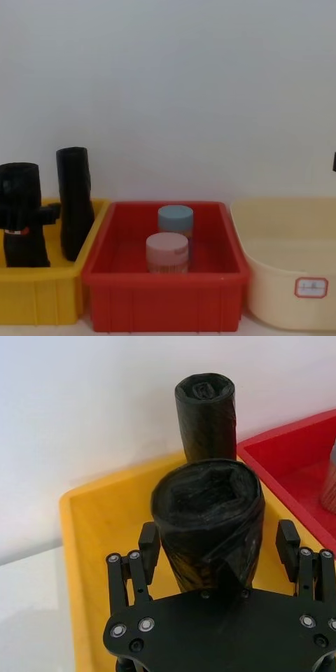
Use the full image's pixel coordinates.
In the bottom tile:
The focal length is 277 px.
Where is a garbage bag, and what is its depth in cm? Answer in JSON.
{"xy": [209, 524], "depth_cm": 10.9}
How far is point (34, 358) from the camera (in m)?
0.191
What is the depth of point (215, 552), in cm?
11.4
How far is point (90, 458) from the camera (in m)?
0.261
